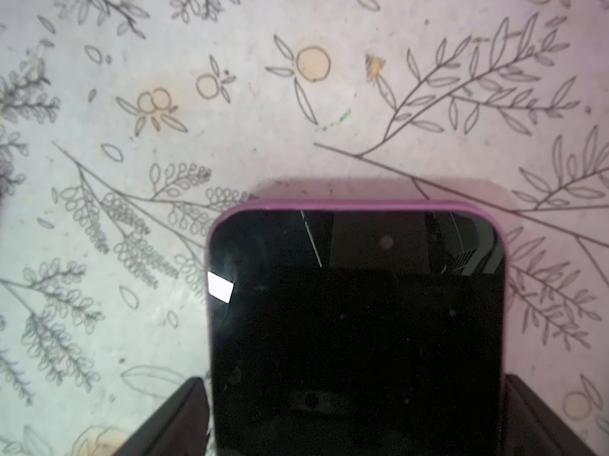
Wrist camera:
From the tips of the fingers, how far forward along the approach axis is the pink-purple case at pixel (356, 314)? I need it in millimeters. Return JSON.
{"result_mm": 6}
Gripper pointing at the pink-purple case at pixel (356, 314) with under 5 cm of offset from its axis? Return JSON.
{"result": true}
